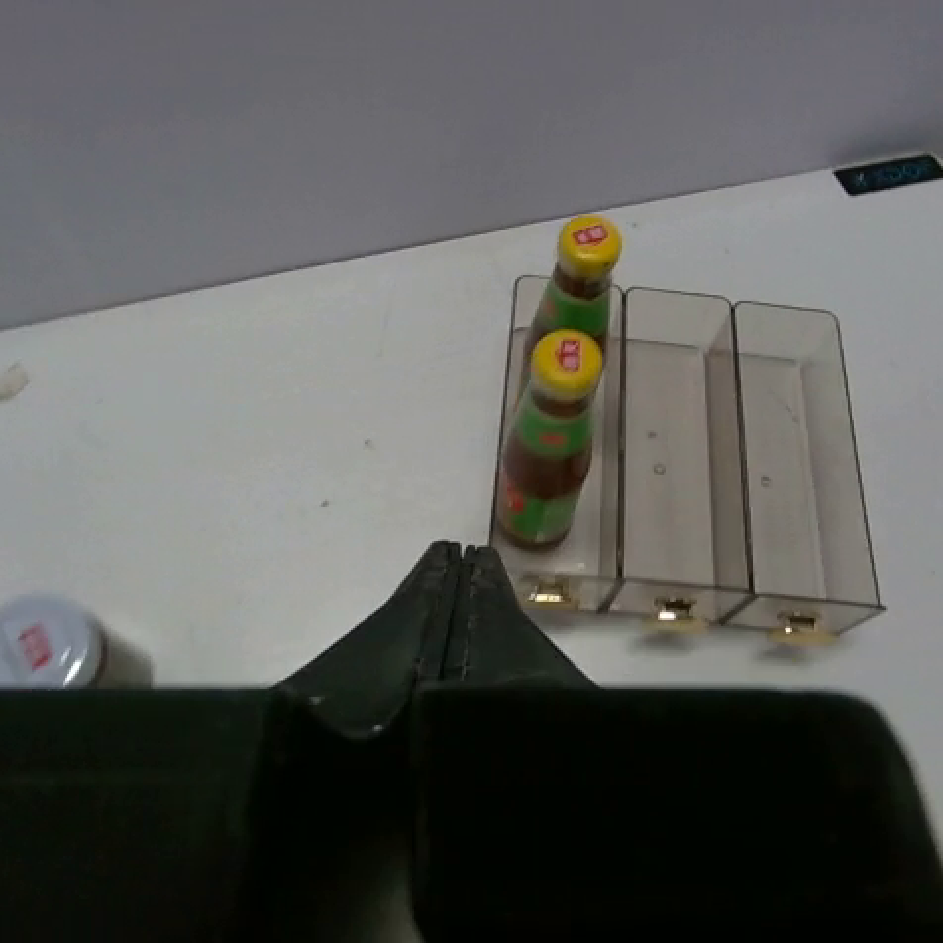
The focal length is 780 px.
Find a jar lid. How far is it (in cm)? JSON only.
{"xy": [42, 640], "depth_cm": 38.6}
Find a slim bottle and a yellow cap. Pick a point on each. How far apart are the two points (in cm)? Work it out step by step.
Slim bottle: pixel (543, 466), depth ≈ 42.2 cm
Yellow cap: pixel (589, 238), depth ≈ 39.9 cm
Offset in the image plane ≈ 11.9 cm
Depth offset = 42.2 − 39.9 = 2.3 cm
Straight-line distance = √(offset in the image plane² + depth offset²) = √(11.9² + 2.3²) = 12.1 cm
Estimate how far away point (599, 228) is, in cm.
40.2
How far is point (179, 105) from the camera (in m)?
0.467
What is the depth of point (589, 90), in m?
0.554
